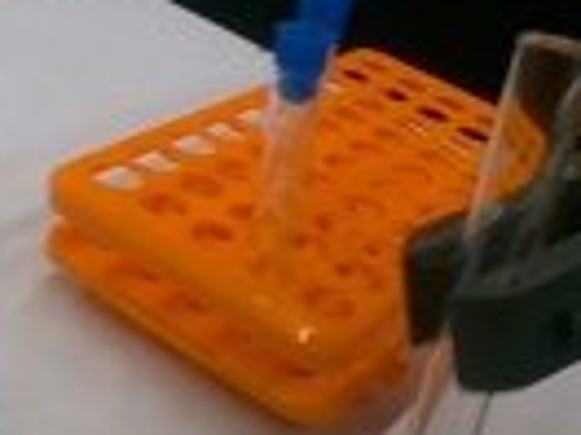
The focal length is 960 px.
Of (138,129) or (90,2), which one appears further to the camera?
(90,2)

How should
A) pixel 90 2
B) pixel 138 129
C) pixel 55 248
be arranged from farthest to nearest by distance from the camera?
pixel 90 2 > pixel 138 129 > pixel 55 248

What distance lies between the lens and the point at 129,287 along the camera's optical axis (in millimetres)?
330

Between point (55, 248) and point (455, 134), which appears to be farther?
point (455, 134)

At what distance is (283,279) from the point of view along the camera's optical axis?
1.025 feet

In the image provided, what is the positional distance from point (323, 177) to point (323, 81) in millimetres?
99

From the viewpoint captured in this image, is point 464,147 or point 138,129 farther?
point 138,129

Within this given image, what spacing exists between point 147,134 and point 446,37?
84.7 centimetres

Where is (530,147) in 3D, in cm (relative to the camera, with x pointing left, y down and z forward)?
(-4.5, -1.3, 18.3)

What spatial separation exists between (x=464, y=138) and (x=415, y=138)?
0.028 metres

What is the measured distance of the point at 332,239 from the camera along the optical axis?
341 mm

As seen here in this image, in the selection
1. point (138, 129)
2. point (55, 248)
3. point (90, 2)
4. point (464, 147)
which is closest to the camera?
point (55, 248)

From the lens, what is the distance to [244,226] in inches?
13.10

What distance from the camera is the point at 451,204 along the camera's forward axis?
0.385 m

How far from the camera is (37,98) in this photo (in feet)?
1.552

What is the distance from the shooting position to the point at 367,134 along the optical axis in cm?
42.0

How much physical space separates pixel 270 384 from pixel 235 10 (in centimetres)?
109.9

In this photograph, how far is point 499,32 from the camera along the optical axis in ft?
3.669

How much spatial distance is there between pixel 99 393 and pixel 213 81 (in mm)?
266

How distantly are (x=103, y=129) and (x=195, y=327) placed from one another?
174 millimetres

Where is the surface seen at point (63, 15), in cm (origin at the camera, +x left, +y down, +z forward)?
(13.2, -11.6, 56.6)

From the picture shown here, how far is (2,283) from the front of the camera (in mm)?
347

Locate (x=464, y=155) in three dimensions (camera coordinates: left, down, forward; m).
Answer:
(-0.076, -0.026, 0.428)
